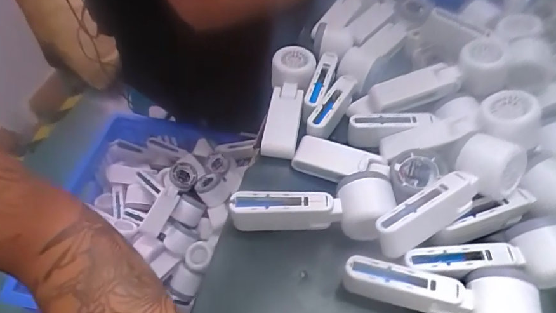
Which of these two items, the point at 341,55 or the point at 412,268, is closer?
the point at 412,268

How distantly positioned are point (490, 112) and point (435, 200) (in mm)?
116

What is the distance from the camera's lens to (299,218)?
0.393m

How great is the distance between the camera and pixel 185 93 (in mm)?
863

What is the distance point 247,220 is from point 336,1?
34.2 centimetres

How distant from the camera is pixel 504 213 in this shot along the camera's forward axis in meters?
0.384

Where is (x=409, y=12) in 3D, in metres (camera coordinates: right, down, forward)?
(0.191, -0.210, 0.571)

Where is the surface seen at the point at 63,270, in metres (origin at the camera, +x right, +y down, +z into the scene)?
(-0.160, 0.085, 0.297)

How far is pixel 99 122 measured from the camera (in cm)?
144.4

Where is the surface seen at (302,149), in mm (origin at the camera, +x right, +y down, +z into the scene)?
(28, -8, 448)

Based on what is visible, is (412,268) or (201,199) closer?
(412,268)

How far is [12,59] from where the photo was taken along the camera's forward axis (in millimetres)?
1170

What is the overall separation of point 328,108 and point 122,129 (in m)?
0.639

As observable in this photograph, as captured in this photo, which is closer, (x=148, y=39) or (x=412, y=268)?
(x=412, y=268)

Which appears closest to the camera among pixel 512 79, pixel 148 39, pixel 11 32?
pixel 512 79

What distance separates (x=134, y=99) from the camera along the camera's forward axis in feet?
3.121

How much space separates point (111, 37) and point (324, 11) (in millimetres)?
491

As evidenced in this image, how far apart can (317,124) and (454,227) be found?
0.593 ft

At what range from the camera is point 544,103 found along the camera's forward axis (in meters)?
0.457

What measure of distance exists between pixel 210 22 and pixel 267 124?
0.191 meters

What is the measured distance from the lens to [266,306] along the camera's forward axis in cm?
37.1

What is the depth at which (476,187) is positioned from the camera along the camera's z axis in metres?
0.369

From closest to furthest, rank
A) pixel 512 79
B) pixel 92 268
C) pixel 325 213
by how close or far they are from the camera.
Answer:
pixel 92 268
pixel 325 213
pixel 512 79
